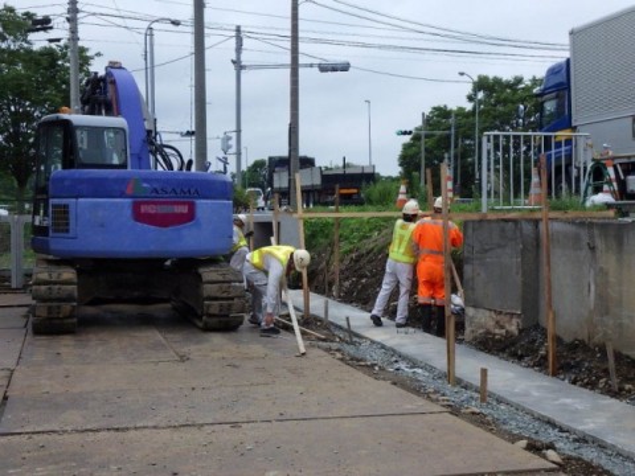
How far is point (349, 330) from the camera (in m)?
11.250
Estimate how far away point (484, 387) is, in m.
7.510
